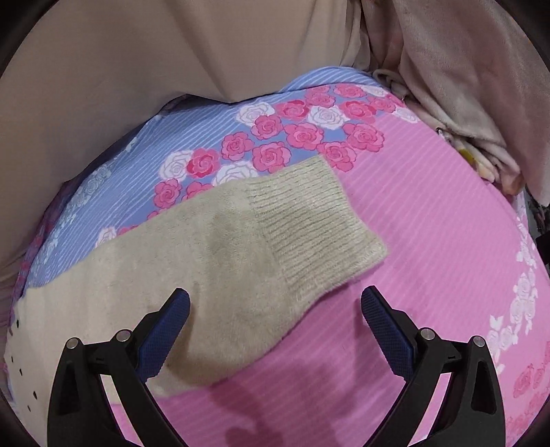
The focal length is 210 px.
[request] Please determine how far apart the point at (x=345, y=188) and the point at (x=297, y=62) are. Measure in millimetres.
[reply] 187
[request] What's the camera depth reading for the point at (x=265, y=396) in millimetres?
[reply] 102
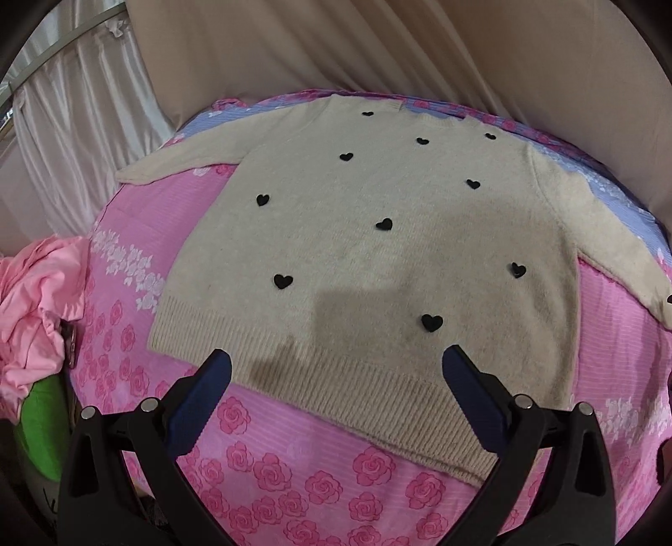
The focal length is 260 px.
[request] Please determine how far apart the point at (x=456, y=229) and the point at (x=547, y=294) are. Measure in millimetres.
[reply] 135
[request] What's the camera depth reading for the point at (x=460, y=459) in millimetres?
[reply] 164
